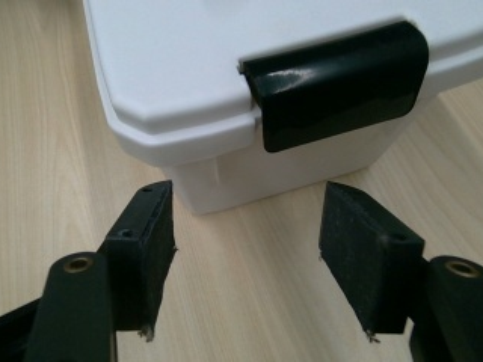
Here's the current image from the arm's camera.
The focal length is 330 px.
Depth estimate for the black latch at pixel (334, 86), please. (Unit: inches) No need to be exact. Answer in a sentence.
The camera is 5 in from the black latch at pixel (334, 86).
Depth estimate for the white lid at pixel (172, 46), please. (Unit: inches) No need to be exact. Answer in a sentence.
The camera is 5 in from the white lid at pixel (172, 46).
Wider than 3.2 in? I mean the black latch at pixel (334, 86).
nope
